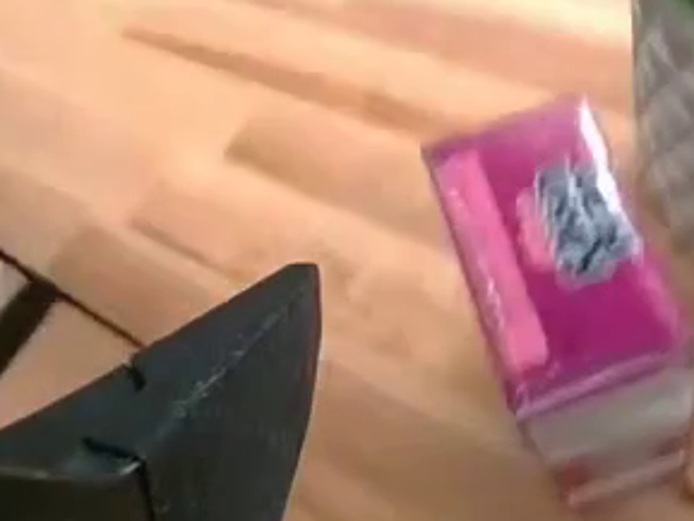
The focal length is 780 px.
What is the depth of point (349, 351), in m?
0.298
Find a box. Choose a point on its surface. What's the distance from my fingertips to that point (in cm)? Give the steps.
Where the fingertips would meet: at (521, 292), depth ≈ 10.9 cm
Box: at (565, 291), depth ≈ 16.3 cm
Ahead = object depth - fingertip depth = 16.3 - 10.9 = 5.4 cm
Right of the fingertips ≈ 1.5 cm
Down from the fingertips ≈ 0.9 cm
Straight-line distance = √(ahead² + right² + down²) = √(5.4² + 1.5² + 0.9²) = 5.7 cm
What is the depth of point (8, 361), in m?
0.330
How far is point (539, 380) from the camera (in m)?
0.154
